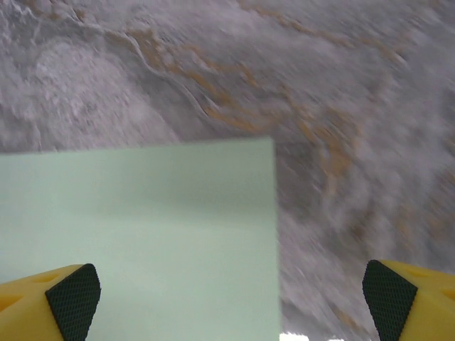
What's the approach-axis offset to the pale green paper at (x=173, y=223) from the fingertips? Answer: 1.7 in
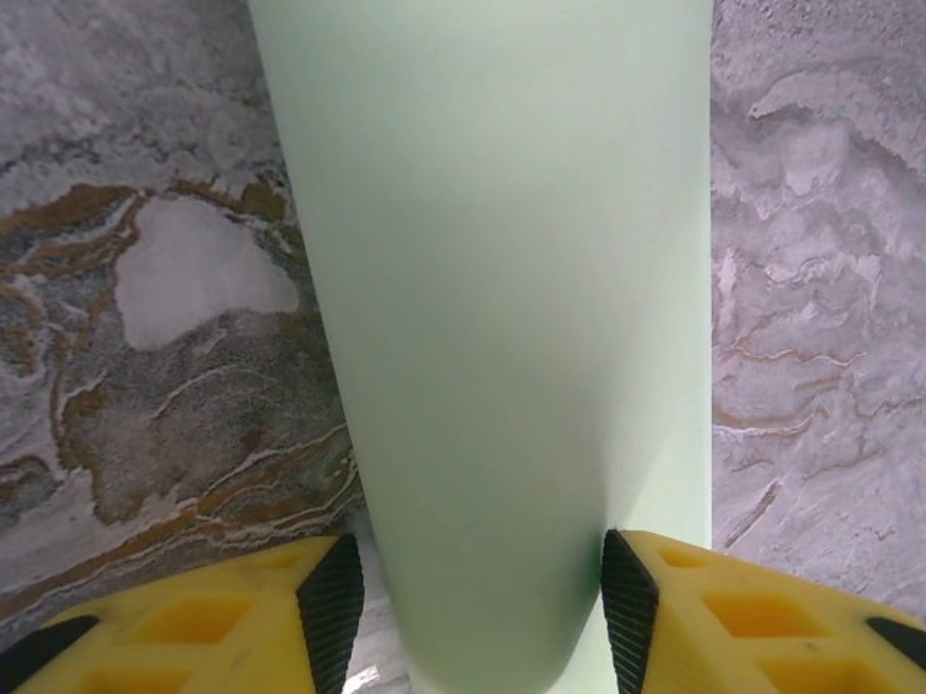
What's the approach-axis offset to the pale green paper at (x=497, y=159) from the fingertips? Answer: 0.3 in
